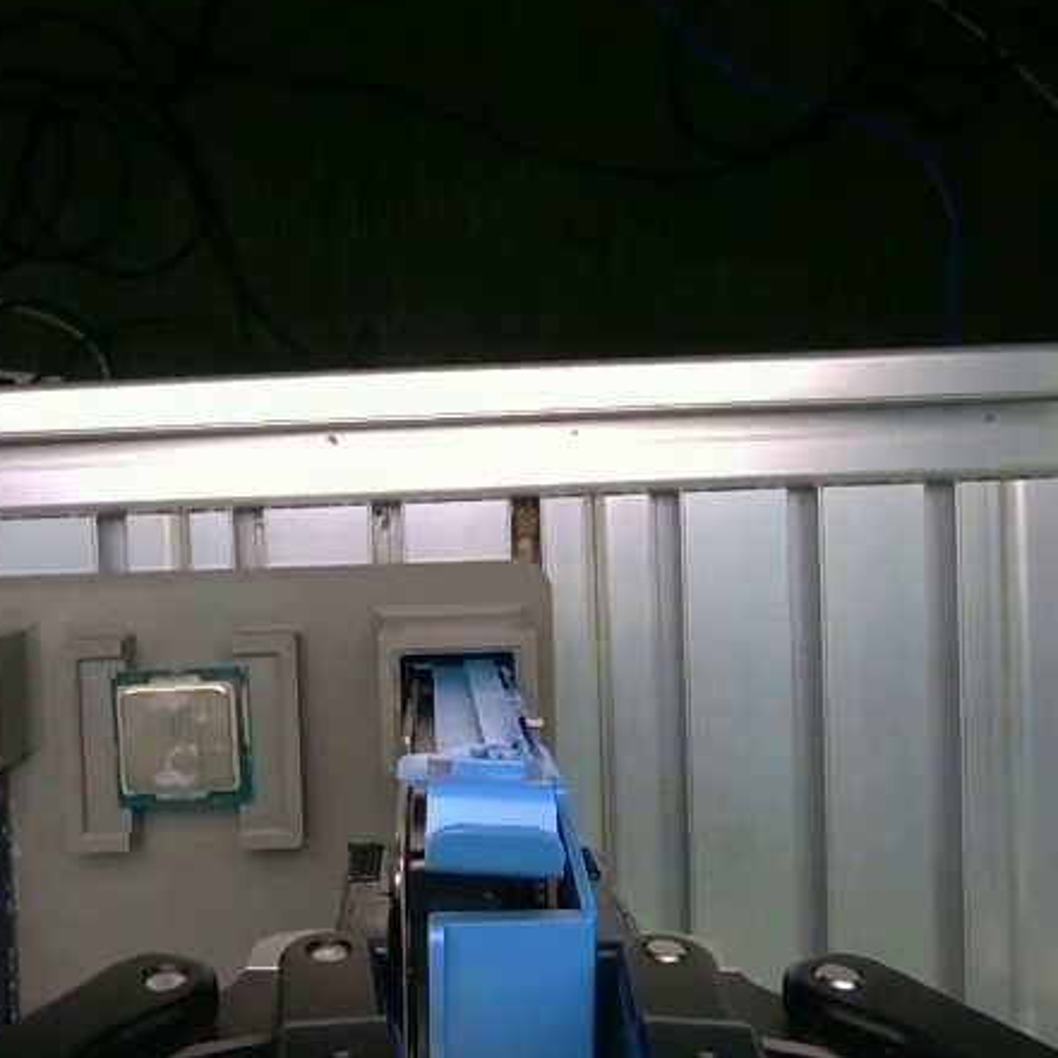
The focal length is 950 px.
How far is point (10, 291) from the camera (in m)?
1.12
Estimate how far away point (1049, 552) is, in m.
0.28
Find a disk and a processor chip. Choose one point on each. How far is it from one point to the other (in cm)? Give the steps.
Disk: pixel (485, 804), depth ≈ 13.0 cm
Processor chip: pixel (183, 735), depth ≈ 25.7 cm
Gap in the image plane ≈ 7.6 cm
Depth gap = 25.7 - 13.0 = 12.7 cm
Total distance = √(gap in the image plane² + depth gap²) = √(7.6² + 12.7²) = 14.8 cm
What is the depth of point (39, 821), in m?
0.27
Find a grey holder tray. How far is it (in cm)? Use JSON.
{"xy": [308, 615], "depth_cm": 26.9}
